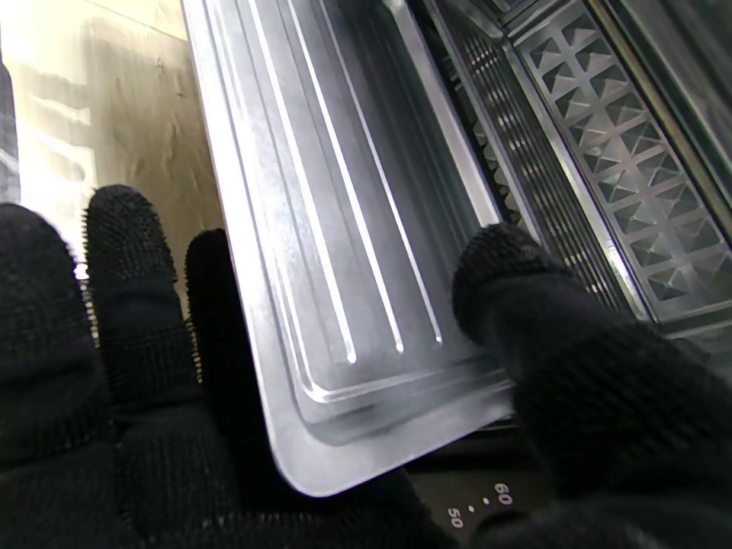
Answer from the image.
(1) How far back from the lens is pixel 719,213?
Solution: 9.1 in
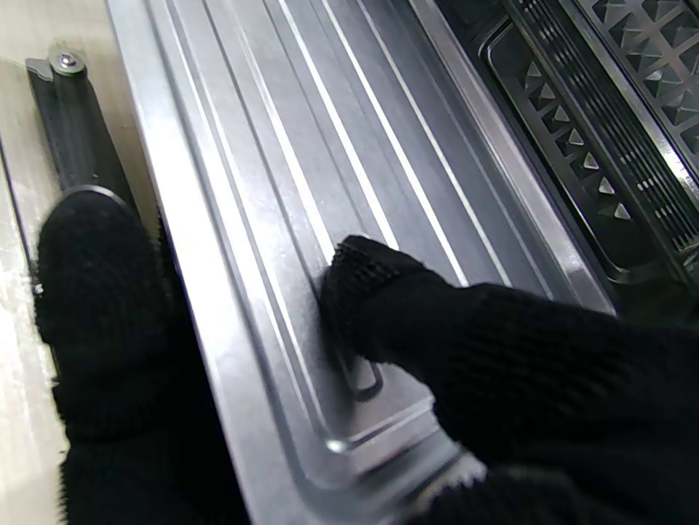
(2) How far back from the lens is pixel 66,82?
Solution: 5.3 in
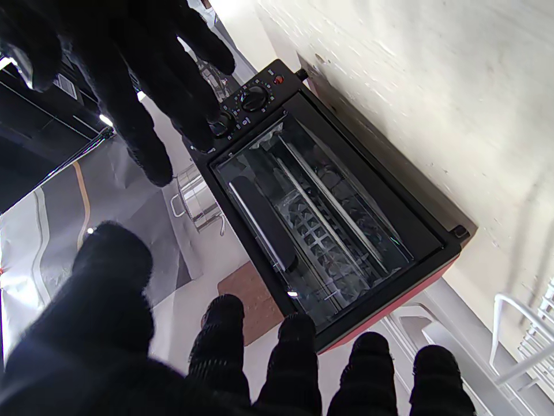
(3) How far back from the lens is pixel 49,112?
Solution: 157.0 in
